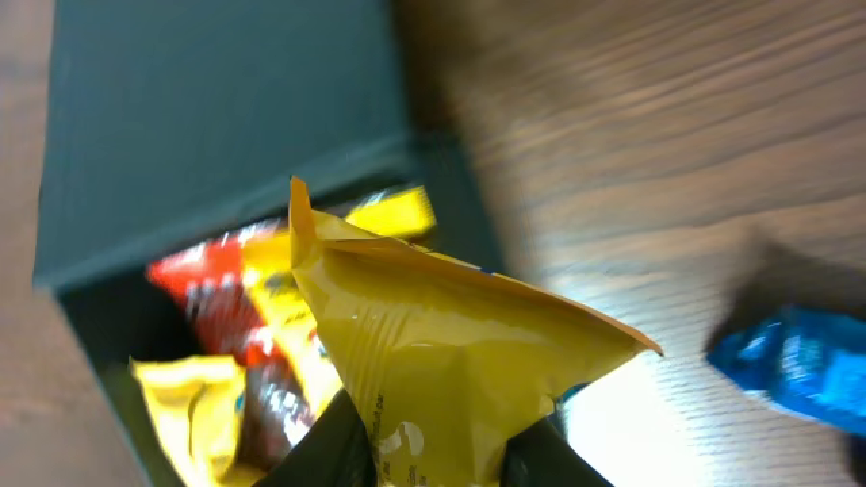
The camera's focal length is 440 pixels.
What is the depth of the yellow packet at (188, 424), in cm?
22.7
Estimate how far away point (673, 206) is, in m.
0.200
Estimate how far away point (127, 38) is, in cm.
22.1
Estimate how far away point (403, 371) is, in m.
0.070
